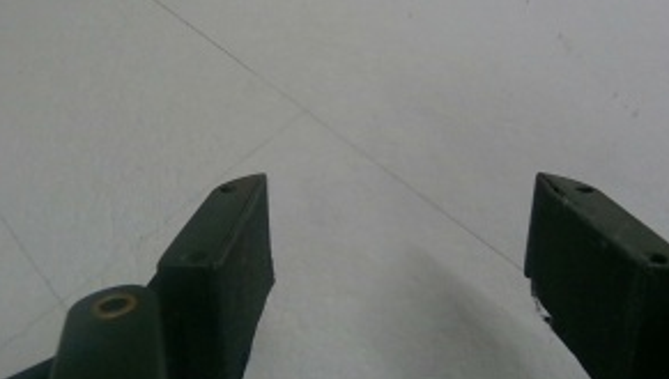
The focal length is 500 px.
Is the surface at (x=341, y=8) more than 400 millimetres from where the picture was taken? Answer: No
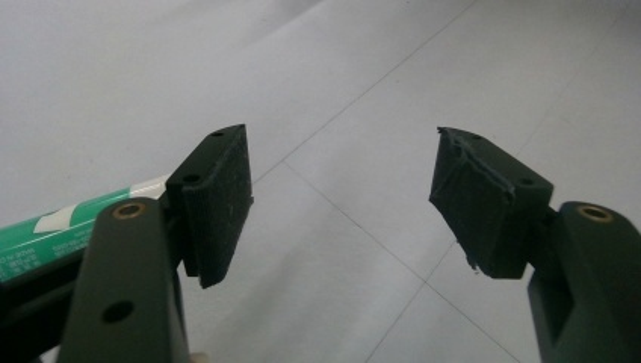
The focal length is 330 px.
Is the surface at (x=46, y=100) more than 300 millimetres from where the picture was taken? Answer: No
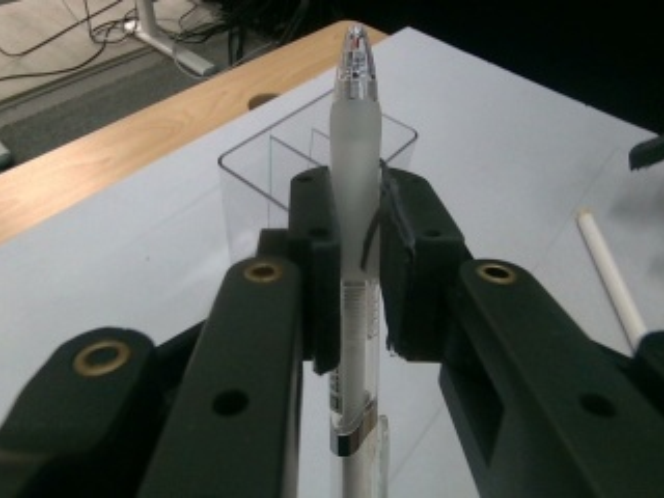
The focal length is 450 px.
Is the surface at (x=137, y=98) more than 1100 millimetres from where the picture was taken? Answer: Yes
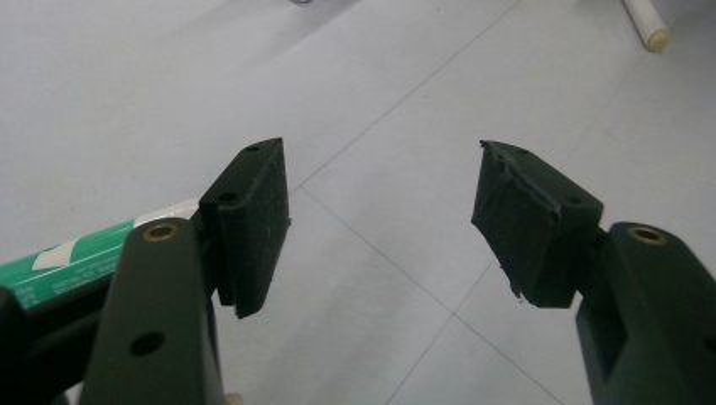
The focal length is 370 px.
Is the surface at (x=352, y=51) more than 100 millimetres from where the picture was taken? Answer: Yes
